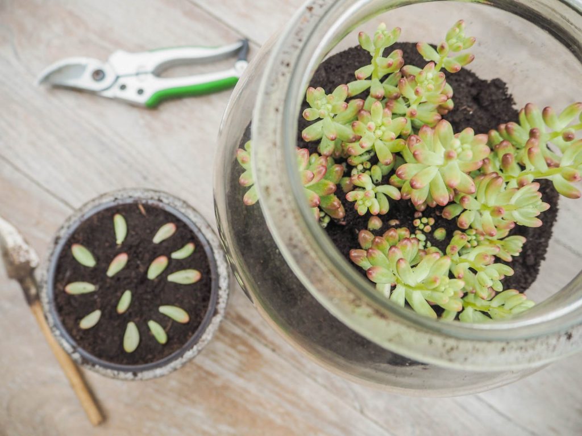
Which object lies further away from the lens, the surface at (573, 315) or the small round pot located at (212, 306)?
small round pot located at (212, 306)

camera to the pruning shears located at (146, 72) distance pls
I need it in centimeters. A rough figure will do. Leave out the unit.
72

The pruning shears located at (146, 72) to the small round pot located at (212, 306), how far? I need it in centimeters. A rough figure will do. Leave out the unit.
22

